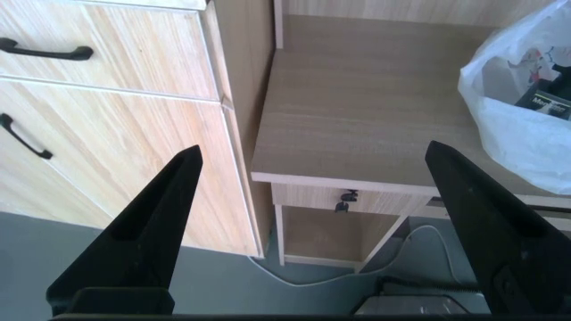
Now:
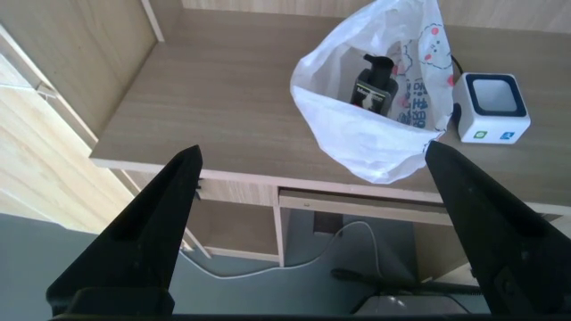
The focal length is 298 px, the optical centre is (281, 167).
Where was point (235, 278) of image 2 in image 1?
[310, 286]
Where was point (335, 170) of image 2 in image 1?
[507, 181]
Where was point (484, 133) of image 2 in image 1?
out of view
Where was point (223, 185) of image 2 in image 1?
[373, 196]
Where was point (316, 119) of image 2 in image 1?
[508, 131]
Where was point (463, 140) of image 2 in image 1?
out of view
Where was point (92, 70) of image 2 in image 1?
[247, 81]
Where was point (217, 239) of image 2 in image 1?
[295, 246]
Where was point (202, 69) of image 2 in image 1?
[333, 78]
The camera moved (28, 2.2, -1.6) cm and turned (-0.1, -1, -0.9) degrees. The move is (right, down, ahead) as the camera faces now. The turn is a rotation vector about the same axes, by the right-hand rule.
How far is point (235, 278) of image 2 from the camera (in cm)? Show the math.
In image 1: (310, 286)
Lens distortion: small
Corrected for the turn = (310, 286) rotated by (0.1, 1, 0.9) degrees = (313, 286)
Shift in x = 313 - 235 = 78 px
Pixels from centre = 313 - 281 = 32 px
Depth = (focal length · move right - pixels from centre · move ahead) / shift = (298 · 28 - 32 · (-1.6)) / 78 = (8344 - (-51.2)) / 78 = 8395.2 / 78 = 107.6 cm
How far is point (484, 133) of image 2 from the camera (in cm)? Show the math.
In image 1: out of view, so can't triangulate
Depth ≈ 48.2 cm
